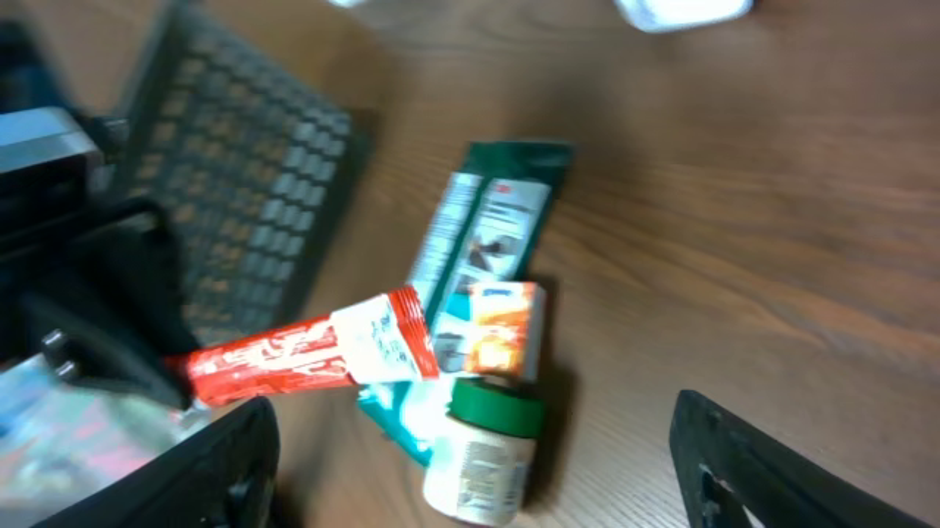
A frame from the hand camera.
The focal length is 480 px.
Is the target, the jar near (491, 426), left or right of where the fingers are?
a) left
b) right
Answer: b
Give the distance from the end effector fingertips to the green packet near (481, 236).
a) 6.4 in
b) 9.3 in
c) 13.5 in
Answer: c
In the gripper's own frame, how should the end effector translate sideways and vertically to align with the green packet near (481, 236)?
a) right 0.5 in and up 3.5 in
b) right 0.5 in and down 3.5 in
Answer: b
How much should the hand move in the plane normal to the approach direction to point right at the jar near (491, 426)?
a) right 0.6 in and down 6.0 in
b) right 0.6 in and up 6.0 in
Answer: a
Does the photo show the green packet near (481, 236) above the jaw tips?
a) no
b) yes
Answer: b
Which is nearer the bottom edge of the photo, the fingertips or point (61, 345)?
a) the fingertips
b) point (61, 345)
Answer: a
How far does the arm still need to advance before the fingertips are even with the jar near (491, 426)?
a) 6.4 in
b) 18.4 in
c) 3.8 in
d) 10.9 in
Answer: a
